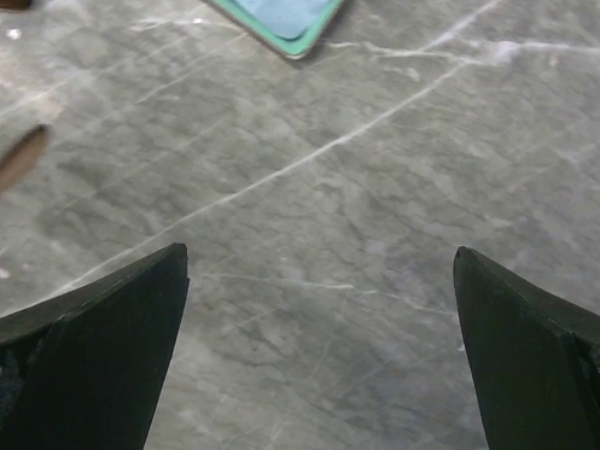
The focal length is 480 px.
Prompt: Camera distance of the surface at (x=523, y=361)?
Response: 9.2cm

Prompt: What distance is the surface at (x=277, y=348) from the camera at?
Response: 30.8cm

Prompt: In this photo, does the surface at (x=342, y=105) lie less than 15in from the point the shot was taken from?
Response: yes

